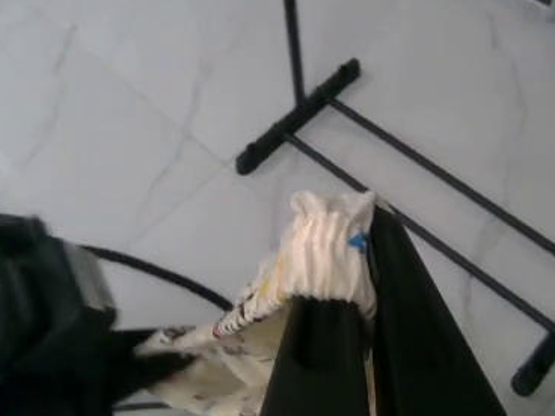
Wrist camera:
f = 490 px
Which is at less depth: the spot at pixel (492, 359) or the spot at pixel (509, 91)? spot at pixel (492, 359)
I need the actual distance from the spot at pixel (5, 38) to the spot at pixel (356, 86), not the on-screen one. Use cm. 98
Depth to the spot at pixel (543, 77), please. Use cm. 115
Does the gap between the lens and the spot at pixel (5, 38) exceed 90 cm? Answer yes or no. yes
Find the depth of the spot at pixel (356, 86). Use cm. 121
